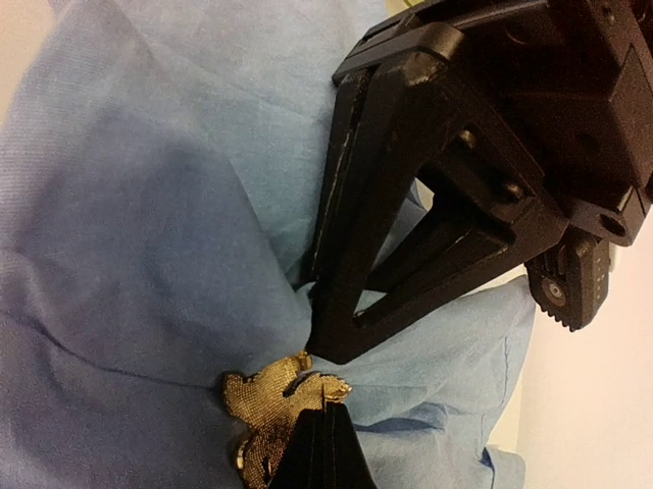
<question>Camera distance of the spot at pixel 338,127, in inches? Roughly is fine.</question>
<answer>~4 inches</answer>
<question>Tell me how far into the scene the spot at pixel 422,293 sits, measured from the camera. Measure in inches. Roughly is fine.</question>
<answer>~4 inches</answer>
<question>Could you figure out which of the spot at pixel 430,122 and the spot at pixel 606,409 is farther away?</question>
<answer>the spot at pixel 606,409</answer>
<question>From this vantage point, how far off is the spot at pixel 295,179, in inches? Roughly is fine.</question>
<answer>~4 inches</answer>
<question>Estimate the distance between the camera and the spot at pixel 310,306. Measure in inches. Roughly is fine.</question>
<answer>~4 inches</answer>
